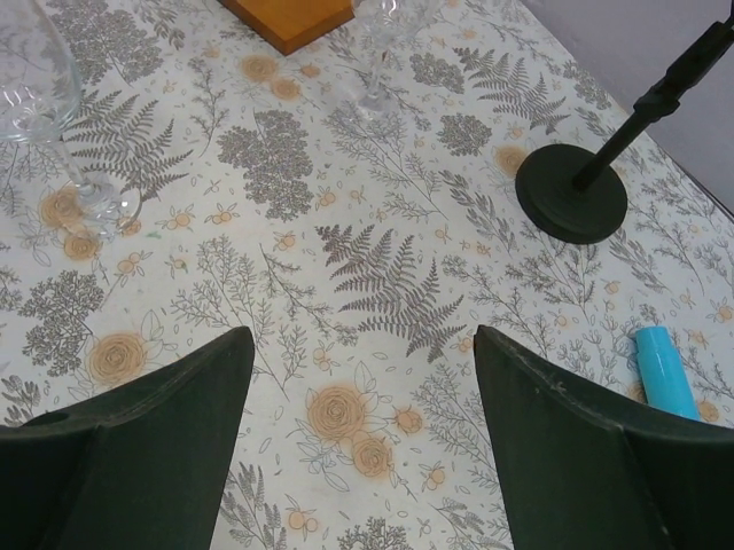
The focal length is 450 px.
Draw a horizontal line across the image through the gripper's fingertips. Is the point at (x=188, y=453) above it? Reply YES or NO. NO.
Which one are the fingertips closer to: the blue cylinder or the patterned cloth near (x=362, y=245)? The patterned cloth.
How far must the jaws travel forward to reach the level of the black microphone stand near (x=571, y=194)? Around 269 mm.
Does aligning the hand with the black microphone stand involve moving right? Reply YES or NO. YES.
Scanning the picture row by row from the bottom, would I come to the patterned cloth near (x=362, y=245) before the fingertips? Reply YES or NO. NO.
